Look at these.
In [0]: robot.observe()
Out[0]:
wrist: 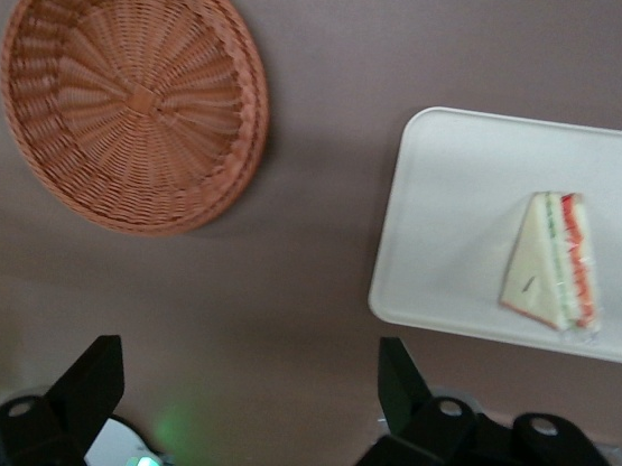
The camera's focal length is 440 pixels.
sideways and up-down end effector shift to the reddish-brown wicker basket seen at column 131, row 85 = left 16 centimeters; up 13 centimeters
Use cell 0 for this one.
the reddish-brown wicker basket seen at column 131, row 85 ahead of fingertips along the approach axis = 35 centimeters
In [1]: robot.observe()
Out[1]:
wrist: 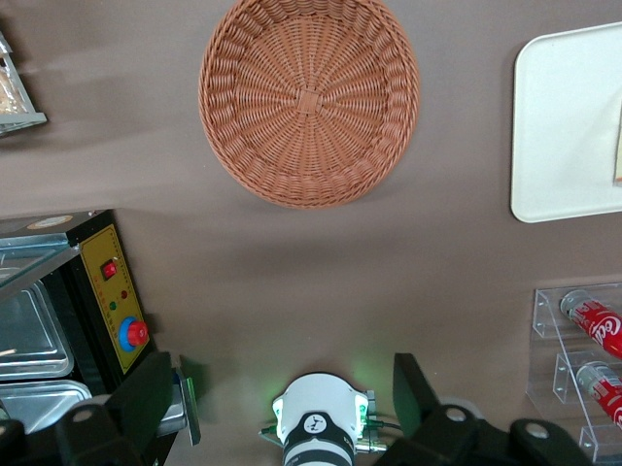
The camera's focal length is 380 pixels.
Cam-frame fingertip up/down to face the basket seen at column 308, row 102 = up
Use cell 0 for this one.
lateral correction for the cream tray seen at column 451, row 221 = right
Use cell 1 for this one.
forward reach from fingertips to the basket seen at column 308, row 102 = 41 centimeters
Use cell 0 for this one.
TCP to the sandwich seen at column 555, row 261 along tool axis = 27 centimeters
